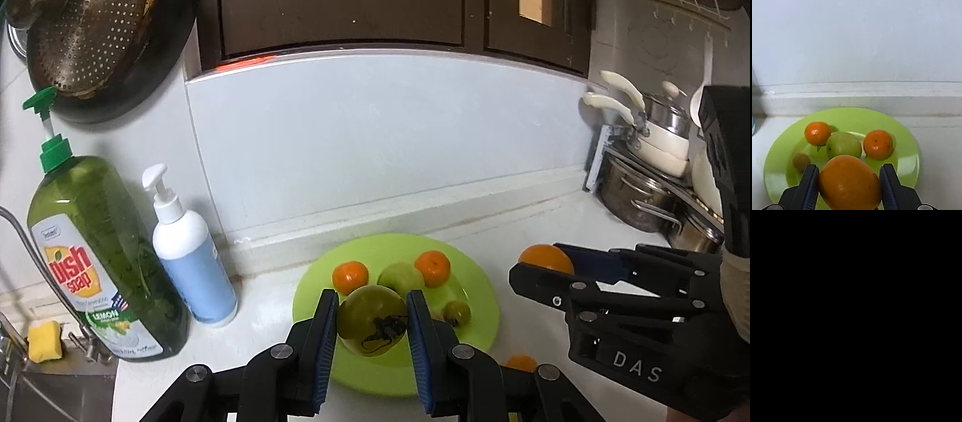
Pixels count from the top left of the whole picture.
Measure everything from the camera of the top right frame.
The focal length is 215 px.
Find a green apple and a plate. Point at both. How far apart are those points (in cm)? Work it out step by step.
Green apple: pixel (844, 145), depth ≈ 27.6 cm
Plate: pixel (776, 168), depth ≈ 29.4 cm
Offset across the image ≈ 10.6 cm
Depth offset = 29.4 − 27.6 = 1.8 cm
Total distance = √(offset across the image² + depth offset²) = √(10.6² + 1.8²) = 10.8 cm
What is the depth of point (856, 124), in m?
0.356
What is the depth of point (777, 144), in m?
0.327
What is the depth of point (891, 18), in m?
0.290
